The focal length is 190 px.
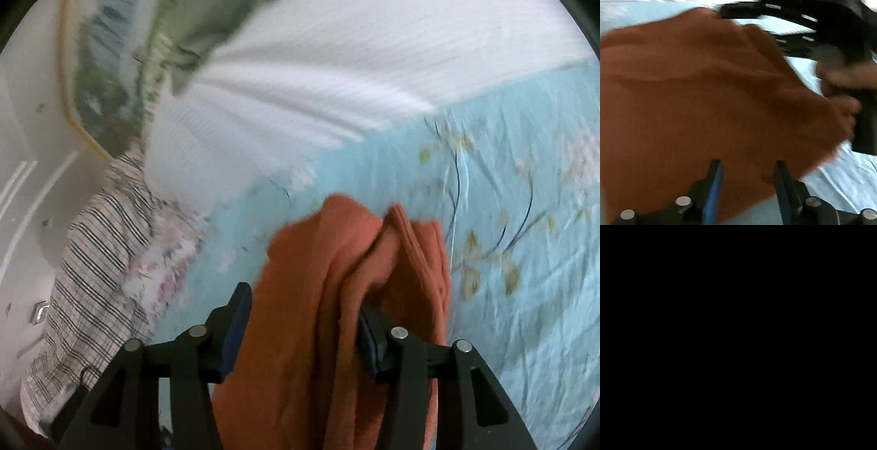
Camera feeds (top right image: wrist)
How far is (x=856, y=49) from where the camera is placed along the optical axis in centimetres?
13.4

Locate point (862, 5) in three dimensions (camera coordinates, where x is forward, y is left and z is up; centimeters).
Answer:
(10.9, -9.5, 8.4)

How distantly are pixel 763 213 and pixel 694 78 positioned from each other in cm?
16.3

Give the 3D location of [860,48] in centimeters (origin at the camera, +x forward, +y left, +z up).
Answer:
(13.1, -10.2, 5.4)

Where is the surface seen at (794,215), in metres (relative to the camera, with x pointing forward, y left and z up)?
(0.069, -0.023, -0.043)

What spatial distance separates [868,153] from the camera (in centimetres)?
13.0

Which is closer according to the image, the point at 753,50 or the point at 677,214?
the point at 677,214

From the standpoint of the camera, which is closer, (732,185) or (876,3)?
(732,185)

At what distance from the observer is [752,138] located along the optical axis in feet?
0.617

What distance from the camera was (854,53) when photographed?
13.6 cm

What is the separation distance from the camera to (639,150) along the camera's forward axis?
0.163 meters

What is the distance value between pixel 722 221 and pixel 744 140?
0.264ft

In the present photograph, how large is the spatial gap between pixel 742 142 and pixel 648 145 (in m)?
0.092

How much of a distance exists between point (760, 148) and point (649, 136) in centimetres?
11.0

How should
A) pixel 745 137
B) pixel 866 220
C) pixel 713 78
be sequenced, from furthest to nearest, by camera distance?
pixel 713 78 → pixel 745 137 → pixel 866 220

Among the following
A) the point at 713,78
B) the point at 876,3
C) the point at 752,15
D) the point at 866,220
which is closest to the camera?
the point at 866,220

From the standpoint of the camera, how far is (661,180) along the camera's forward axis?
15.2 centimetres

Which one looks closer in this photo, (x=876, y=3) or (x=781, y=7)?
(x=781, y=7)

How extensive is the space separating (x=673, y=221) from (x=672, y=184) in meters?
0.097

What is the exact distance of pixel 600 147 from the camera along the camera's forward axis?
0.158 m

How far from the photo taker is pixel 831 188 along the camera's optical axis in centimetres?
18.5

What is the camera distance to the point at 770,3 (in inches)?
5.34

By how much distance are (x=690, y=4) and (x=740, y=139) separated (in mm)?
369
